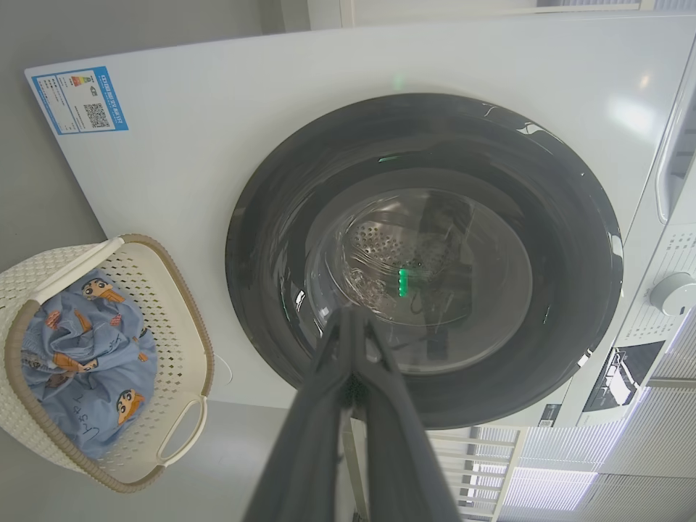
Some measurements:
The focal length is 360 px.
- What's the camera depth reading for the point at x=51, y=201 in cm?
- 47.9 centimetres or so.
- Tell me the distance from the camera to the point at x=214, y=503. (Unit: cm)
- Maybe 83.1 centimetres.
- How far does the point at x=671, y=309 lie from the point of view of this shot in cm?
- Around 43.9 centimetres.
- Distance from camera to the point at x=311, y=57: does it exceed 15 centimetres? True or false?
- True
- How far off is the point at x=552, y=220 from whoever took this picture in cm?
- 38.8 centimetres, roughly.
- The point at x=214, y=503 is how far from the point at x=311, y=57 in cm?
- That's roughly 95.1 centimetres.
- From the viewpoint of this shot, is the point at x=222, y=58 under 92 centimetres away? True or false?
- True
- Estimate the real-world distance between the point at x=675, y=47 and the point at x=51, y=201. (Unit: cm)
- Estimated: 71.9 centimetres.
